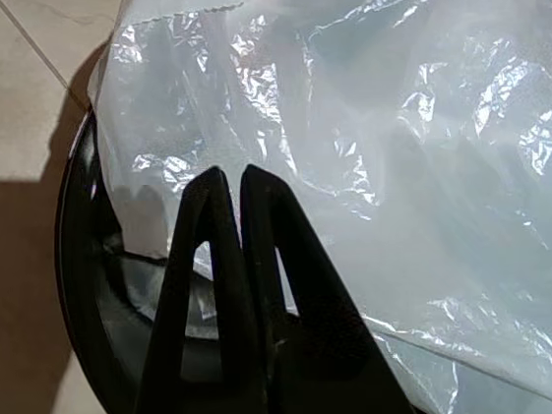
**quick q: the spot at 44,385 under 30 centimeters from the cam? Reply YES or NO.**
NO

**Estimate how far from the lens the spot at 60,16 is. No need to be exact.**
about 50 centimeters

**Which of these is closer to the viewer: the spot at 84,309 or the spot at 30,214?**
the spot at 84,309

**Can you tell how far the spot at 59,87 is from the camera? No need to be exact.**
about 50 centimeters

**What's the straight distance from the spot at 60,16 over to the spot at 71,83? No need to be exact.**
about 5 centimeters

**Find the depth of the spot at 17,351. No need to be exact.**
about 48 centimeters

